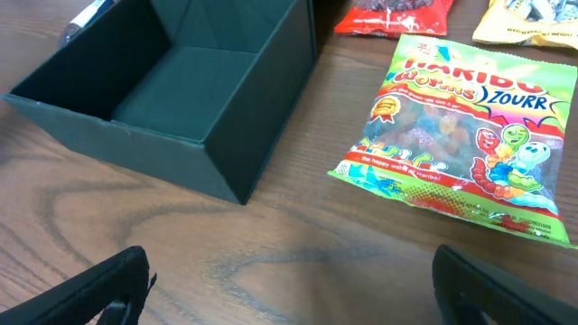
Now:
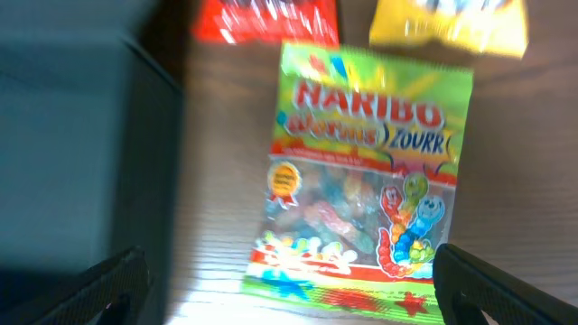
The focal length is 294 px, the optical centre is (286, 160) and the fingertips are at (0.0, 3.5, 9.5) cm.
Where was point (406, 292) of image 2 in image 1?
[505, 214]
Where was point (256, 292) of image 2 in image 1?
[341, 181]
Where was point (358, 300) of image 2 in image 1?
[445, 204]
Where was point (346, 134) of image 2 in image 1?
[446, 87]
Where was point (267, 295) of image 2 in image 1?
[352, 183]
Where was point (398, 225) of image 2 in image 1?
[495, 158]
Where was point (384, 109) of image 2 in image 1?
[484, 77]
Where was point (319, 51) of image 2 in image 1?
[429, 41]
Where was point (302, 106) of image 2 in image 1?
[410, 67]
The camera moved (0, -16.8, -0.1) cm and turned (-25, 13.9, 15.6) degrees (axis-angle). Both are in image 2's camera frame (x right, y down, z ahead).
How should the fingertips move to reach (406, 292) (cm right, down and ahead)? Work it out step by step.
Same point in image 1: (505, 214)
Lens distortion: small
Without the rotation = (505, 214) rotated by (25, -13.9, -15.6) degrees = (407, 38)
Shift in y = 38 − 292 = -254 px
Pixels from centre = 38 − 160 = -122 px
Depth = (focal length × move down − pixels from centre × move ahead) ÷ shift = (294 × (-16.8) − (-122) × (-0.1)) ÷ (-254) = (-4939.2 − 12.2) ÷ (-254) = -4951.4 ÷ (-254) = 19.5 cm
Right of the camera = (x − centre x) × depth ÷ focal length = (406 − 286) × 19.5 ÷ 294 = 8.0 cm
Down from the camera = (y − centre y) × depth ÷ focal length = (292 − 160) × 19.5 ÷ 294 = 8.8 cm
Offset = (right, down, depth) − fingertips = (8.0, 8.8, 19.5) − (0.0, 3.5, 9.5) = (8.0, 5.3, 10.0) cm
Would the fingertips close on that exact spot? no
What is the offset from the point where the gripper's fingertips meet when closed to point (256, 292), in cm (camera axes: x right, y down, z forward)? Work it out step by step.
Same point in image 1: (341, 181)
Lens distortion: small
Without the rotation = (341, 181) rotated by (25, -13.9, -15.6) degrees = (255, 43)
Shift in y = 43 − 292 = -249 px
Pixels from centre = 43 − 160 = -117 px
Depth = (focal length × move down − pixels from centre × move ahead) ÷ shift = (294 × (-16.8) − (-117) × (-0.1)) ÷ (-249) = (-4939.2 − 11.7) ÷ (-249) = -4950.9 ÷ (-249) = 19.9 cm
Right of the camera = (x − centre x) × depth ÷ focal length = (256 − 286) × 19.9 ÷ 294 = -2.0 cm
Down from the camera = (y − centre y) × depth ÷ focal length = (292 − 160) × 19.9 ÷ 294 = 8.9 cm
Offset = (right, down, depth) − fingertips = (-2.0, 8.9, 19.9) − (0.0, 3.5, 9.5) = (-2.0, 5.4, 10.4) cm
Would the fingertips close on that exact spot? no
